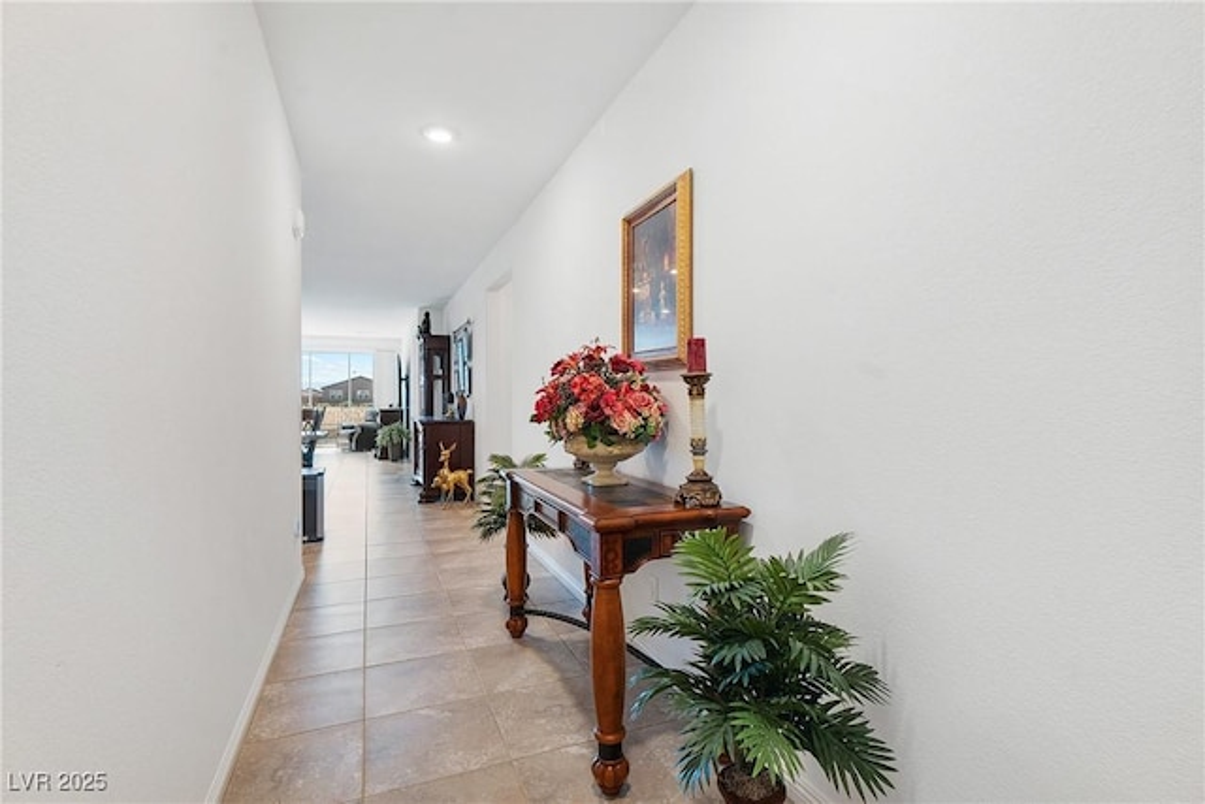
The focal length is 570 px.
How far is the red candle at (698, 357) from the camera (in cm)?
172.1
